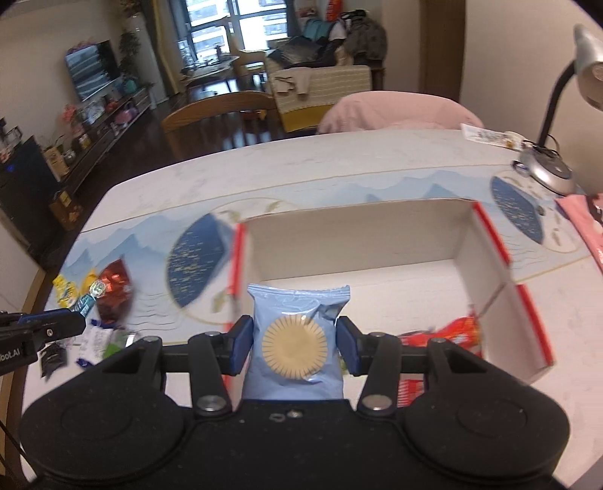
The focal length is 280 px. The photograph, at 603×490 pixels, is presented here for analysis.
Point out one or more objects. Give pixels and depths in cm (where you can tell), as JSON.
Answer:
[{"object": "red box", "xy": [490, 245], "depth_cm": 25.3}, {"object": "red packet", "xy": [448, 333]}, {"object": "light-blue cookie packet", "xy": [295, 339], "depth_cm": 13.2}]

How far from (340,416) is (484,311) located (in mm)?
309

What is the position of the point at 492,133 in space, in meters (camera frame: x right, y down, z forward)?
(0.528, -0.334, 0.568)

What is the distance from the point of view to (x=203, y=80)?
280.9cm

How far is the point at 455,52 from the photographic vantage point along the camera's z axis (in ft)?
4.959

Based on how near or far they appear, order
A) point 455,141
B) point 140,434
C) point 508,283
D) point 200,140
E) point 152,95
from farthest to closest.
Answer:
point 152,95, point 200,140, point 455,141, point 508,283, point 140,434

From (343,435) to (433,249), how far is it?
340 mm

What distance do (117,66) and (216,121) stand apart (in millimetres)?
2203

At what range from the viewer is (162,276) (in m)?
0.406

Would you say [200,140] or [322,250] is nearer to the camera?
[322,250]

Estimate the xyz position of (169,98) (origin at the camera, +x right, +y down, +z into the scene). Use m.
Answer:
(-2.104, -2.627, 3.795)

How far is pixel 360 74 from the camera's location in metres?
1.603

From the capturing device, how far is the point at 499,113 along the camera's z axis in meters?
0.730

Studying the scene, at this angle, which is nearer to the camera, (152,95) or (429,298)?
(429,298)

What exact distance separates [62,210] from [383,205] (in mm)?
2468

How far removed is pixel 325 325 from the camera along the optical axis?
5.47 inches

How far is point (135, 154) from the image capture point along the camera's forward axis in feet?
8.296

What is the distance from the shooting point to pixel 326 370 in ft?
0.428
